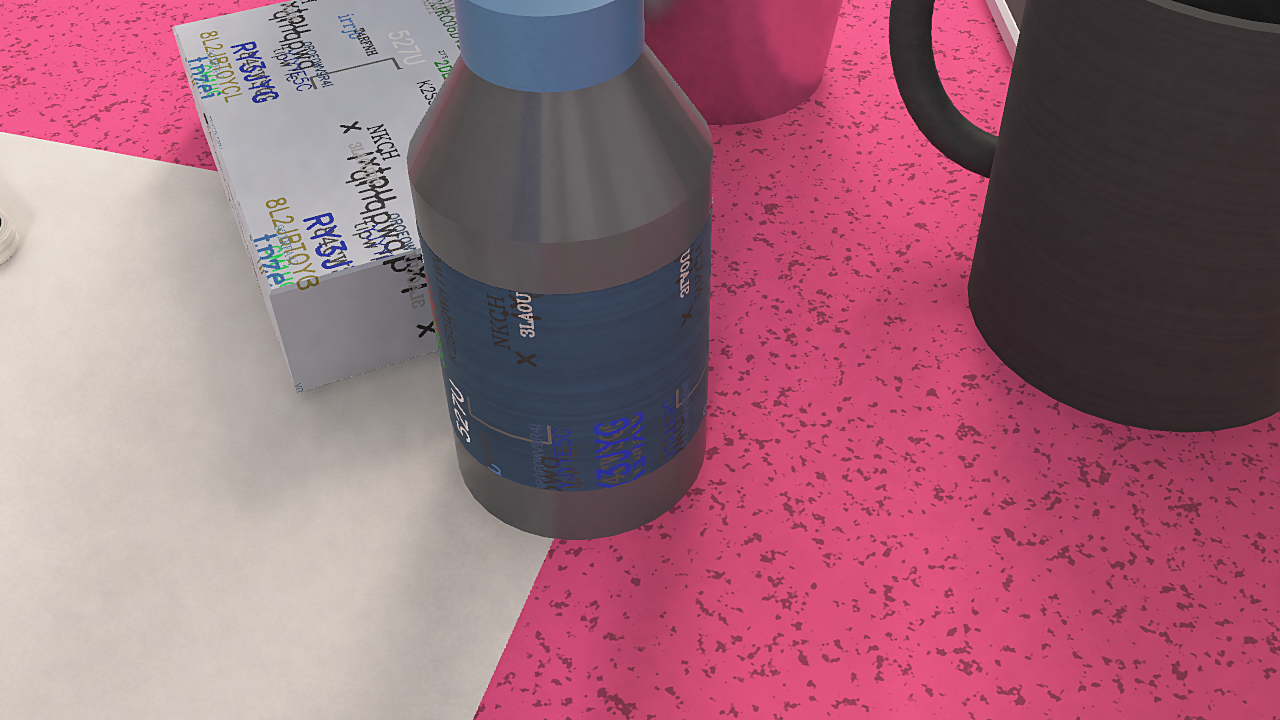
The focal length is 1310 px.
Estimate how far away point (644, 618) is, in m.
0.25
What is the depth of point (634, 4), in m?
0.20
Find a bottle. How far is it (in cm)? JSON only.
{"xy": [567, 265], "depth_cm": 21.1}
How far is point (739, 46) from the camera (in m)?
0.34
